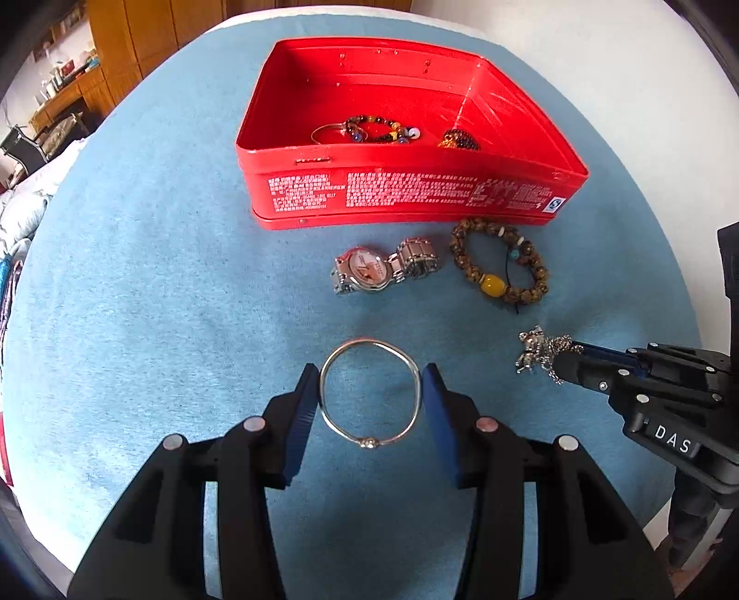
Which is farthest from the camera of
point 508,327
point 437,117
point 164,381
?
point 437,117

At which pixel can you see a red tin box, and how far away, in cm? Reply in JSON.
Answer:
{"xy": [407, 194], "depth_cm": 16.3}

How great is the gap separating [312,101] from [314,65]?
5.3cm

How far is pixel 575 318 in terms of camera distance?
0.17 meters

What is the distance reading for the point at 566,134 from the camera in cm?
30.9

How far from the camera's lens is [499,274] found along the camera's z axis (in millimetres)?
179

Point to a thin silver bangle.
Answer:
[369, 344]

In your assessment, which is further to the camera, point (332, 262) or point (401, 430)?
point (332, 262)

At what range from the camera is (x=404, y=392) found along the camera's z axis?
0.14 m

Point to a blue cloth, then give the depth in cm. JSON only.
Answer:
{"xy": [161, 276], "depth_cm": 14.3}

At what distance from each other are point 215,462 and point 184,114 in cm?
34.9

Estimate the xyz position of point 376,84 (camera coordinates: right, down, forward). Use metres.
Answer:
(0.006, -0.256, 0.261)

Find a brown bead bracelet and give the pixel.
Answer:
(499,260)

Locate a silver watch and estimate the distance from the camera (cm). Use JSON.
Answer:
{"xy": [383, 270], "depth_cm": 16.2}

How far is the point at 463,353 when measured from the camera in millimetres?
149

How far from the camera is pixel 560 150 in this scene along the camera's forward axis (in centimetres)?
19.0

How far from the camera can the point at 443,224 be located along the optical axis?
18.6cm

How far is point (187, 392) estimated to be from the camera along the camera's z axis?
0.12 metres

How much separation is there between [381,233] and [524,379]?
12.6 cm

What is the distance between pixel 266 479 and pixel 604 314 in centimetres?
24.9

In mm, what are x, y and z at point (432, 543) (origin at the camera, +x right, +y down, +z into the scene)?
(32, 124, 105)

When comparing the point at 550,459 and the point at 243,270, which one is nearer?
the point at 550,459
